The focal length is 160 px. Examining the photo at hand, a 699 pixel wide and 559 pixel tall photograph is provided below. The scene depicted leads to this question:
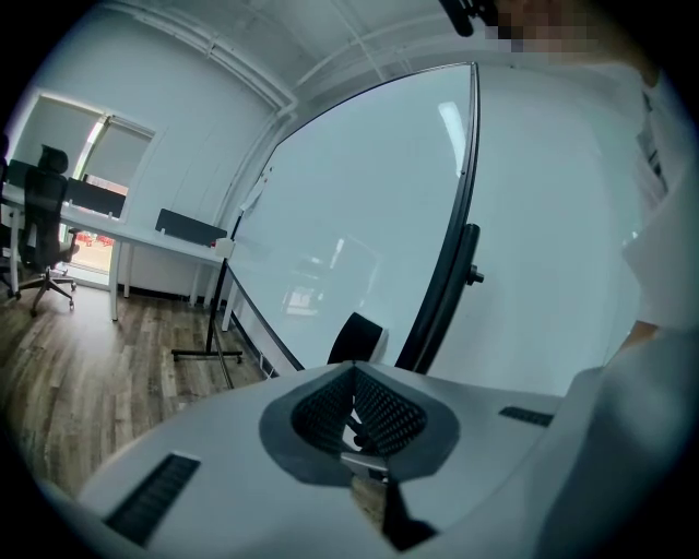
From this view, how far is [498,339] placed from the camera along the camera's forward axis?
0.51 metres

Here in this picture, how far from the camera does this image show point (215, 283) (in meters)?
1.80

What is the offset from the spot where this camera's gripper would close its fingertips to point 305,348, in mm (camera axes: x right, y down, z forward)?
(-97, 88, 205)

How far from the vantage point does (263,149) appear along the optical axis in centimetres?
166.2

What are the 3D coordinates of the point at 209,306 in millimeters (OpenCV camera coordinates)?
(-1851, 357, 1782)

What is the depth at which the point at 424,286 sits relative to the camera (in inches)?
8.25

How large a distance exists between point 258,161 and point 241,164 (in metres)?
0.22

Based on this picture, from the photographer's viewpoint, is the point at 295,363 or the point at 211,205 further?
the point at 211,205

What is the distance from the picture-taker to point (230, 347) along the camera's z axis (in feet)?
4.42

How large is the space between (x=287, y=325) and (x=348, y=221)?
0.27m

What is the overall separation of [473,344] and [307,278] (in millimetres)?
694

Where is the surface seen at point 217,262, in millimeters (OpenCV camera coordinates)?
(-1241, -159, 1315)

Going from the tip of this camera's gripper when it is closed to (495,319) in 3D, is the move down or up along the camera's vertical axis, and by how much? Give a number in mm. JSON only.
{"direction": "down", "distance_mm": 110}

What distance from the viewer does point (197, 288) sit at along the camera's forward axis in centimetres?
163.9

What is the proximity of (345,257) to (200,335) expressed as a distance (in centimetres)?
182.8

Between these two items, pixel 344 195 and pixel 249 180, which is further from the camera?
pixel 249 180

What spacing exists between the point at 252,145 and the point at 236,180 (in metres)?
0.51

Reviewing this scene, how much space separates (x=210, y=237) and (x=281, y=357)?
1587mm

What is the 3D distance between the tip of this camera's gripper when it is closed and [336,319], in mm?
176

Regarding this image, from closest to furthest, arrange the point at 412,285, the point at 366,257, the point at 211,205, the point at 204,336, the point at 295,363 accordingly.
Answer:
1. the point at 412,285
2. the point at 366,257
3. the point at 295,363
4. the point at 204,336
5. the point at 211,205

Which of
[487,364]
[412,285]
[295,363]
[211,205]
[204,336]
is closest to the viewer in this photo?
[412,285]

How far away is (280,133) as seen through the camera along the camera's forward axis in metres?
1.70

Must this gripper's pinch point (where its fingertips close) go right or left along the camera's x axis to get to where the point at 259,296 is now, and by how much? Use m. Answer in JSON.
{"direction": "left", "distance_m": 0.287}

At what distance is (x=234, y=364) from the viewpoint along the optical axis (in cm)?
118.5

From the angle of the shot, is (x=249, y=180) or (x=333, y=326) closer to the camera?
(x=333, y=326)

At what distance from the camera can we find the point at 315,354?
29.6cm

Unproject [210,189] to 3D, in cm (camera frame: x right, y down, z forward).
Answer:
(-158.8, -103.2, 141.1)
